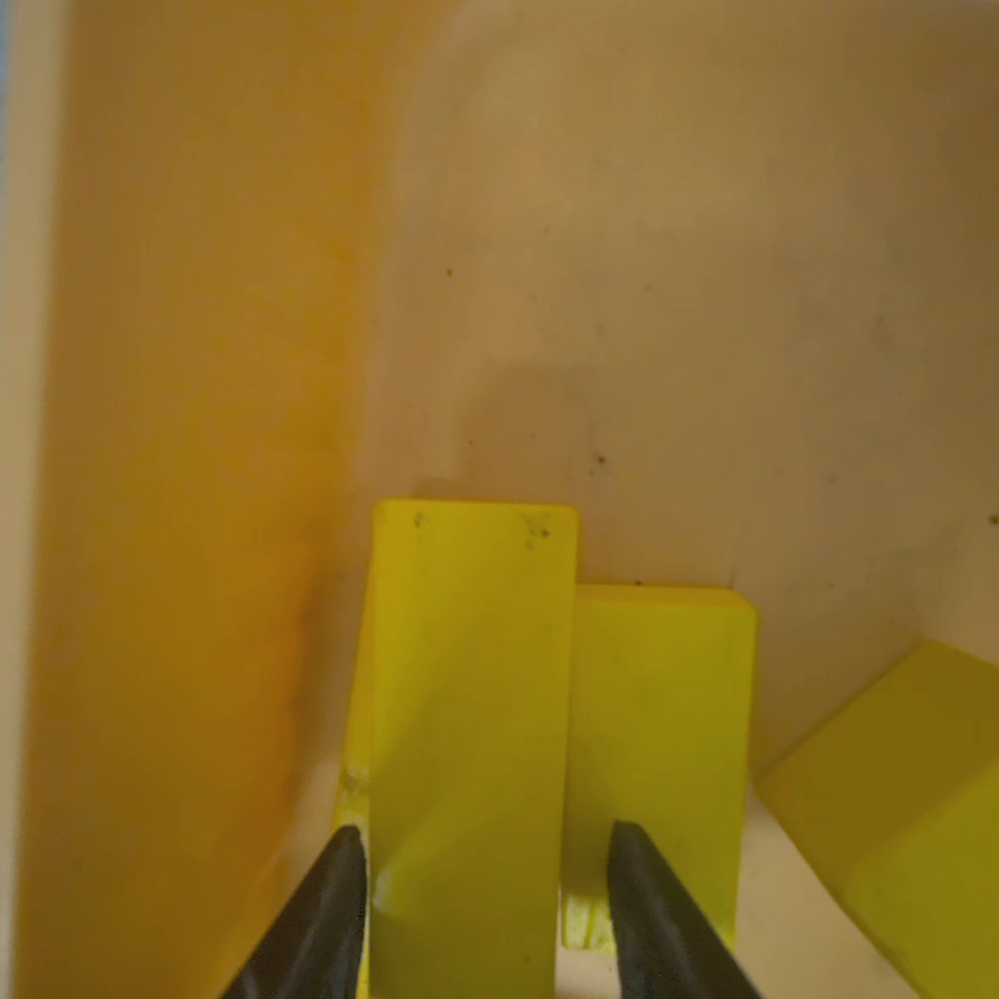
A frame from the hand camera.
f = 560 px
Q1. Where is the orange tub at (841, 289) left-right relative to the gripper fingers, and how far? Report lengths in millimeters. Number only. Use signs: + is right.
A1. +61

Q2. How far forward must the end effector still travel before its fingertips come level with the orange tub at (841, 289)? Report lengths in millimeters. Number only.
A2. 44

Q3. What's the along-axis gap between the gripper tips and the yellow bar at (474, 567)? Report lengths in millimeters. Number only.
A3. 6

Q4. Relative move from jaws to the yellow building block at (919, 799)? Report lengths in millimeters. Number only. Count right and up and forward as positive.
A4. +64, +17, -4

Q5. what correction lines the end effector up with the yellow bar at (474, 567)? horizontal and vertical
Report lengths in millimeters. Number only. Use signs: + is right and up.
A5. -3, +47

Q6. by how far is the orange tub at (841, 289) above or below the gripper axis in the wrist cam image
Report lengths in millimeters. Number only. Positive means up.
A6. +79

